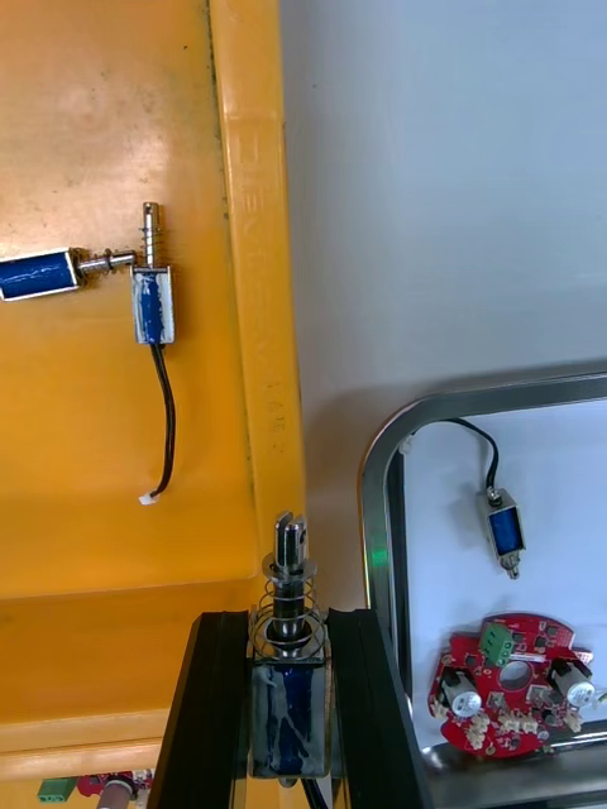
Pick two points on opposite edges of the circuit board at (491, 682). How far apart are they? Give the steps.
Physical size ≈ 7.2 cm
Opposite edges: (435, 673), (560, 694)
Apparent size = sqrt((560 - 435)^2 + (694 - 673)^2) = 127 px
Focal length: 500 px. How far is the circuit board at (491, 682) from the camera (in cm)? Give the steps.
Depth = focal length * physical size / apparent size = 500 * 7.2 / 127 = 28.3 cm
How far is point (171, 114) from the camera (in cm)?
18.4
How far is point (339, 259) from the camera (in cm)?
20.6
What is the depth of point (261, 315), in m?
0.143
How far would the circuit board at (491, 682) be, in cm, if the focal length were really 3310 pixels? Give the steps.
Depth = focal length * physical size / apparent size = 3310 * 7.2 / 127 = 187.7 cm
